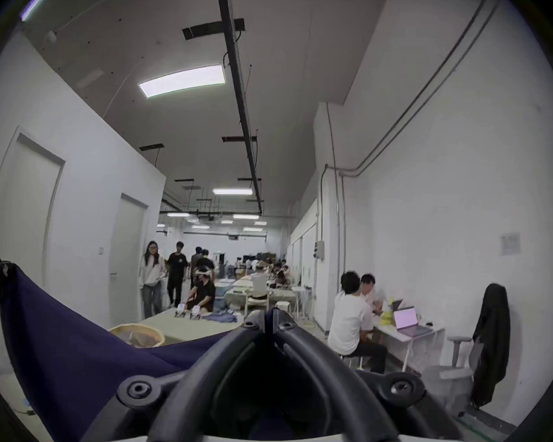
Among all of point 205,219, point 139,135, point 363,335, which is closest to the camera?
point 363,335

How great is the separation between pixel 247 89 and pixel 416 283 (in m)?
4.970

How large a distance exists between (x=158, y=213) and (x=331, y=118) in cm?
455.0

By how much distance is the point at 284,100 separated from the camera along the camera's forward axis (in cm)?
414.9

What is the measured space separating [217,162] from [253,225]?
303.9cm

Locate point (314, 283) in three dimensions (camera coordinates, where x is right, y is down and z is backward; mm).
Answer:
(911, 1460, -4169)

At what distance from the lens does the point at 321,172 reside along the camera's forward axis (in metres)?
4.174

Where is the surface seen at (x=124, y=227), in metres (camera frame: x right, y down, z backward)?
(-2.530, 0.067, -2.413)

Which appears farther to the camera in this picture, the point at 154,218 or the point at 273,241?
the point at 273,241

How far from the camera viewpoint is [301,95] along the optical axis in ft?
13.067

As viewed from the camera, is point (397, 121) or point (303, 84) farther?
point (303, 84)

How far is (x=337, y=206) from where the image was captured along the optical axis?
3547 millimetres

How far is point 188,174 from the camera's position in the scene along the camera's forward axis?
26.107 feet

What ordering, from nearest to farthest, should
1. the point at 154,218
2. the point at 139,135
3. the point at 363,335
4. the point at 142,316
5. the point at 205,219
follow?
the point at 363,335 → the point at 142,316 → the point at 154,218 → the point at 139,135 → the point at 205,219

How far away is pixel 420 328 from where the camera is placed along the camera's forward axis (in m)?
1.210

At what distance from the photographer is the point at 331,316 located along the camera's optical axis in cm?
306.5

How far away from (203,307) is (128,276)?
147.6 centimetres

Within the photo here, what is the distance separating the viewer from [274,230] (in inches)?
316.73

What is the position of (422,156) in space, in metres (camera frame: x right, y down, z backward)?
(1.729, -0.795, -1.691)

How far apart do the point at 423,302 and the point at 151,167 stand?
4772 millimetres

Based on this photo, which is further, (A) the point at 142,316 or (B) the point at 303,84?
(B) the point at 303,84

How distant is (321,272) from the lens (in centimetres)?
374.1

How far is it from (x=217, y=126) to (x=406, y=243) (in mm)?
5611
